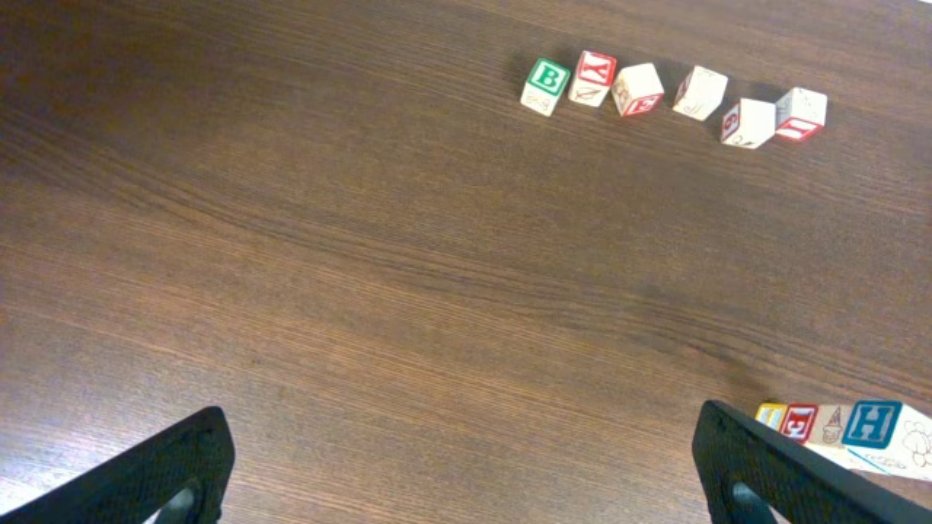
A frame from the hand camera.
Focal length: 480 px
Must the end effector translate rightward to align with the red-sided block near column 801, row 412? Yes.
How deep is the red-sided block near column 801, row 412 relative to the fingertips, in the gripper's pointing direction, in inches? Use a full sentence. The approach-axis offset between the TCP and the red-sided block near column 801, row 412 is 7.0 in.
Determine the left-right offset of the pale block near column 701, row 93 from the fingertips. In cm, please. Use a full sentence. The horizontal offset in the image from the tool tip to the pale block near column 701, row 93 is 20.2 cm to the right.
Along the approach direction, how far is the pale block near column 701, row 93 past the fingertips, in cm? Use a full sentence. The pale block near column 701, row 93 lies ahead of the gripper tips, along the gripper axis, by 35.9 cm.
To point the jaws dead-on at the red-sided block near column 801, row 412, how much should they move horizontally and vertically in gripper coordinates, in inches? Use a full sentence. The in-plane displacement from the gripper axis to the red-sided block near column 801, row 412 amounts to 9.2 in to the right and 6.5 in down.
